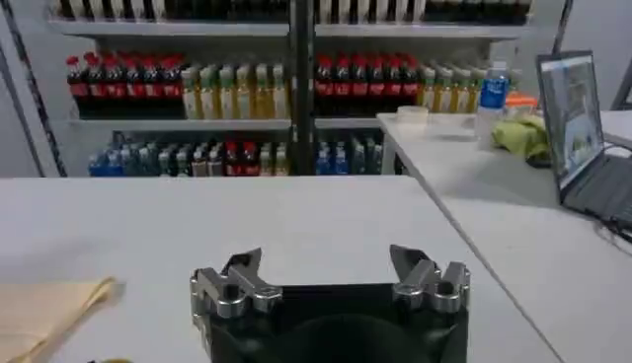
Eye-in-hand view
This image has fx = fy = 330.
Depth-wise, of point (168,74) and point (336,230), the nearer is point (336,230).
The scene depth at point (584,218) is 521 millimeters.
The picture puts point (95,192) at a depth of 581 millimeters.
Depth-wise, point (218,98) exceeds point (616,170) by 673 millimeters.
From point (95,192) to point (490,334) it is 641 millimeters.
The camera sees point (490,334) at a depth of 313 millimeters.
